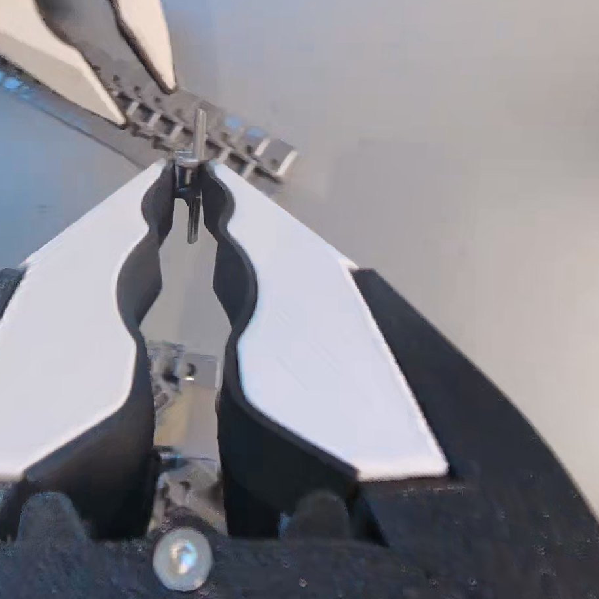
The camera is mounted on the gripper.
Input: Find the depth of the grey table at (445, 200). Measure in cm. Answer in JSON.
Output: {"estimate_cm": 20.2}
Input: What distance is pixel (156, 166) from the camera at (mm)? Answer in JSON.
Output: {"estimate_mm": 120}
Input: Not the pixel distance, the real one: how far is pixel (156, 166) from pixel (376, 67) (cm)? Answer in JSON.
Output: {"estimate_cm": 12.5}
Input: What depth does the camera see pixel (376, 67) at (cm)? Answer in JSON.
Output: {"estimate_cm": 20.8}
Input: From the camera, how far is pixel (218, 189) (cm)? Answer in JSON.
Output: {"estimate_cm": 11.6}
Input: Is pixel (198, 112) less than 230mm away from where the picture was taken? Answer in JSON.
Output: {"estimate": true}
